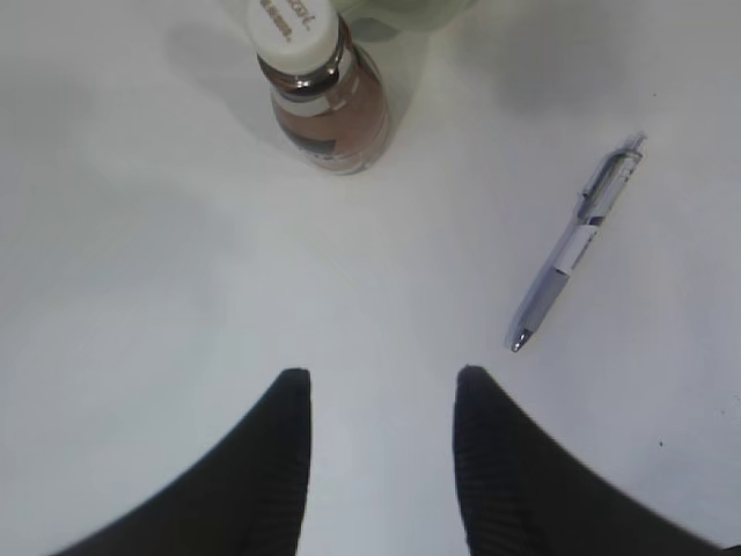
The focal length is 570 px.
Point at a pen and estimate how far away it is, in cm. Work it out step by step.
Location: (618, 167)
Endpoints: (509, 345), (636, 135)
Size in the image = sqrt((636 - 509)**2 + (345 - 135)**2) = 245 px
True size ~ 14.8 cm
Depth = focal length * true size / size in the image = 570 * 14.8 / 245 = 34.4 cm
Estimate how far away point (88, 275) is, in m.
0.376
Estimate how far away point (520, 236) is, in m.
0.352
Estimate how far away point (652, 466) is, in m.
0.343
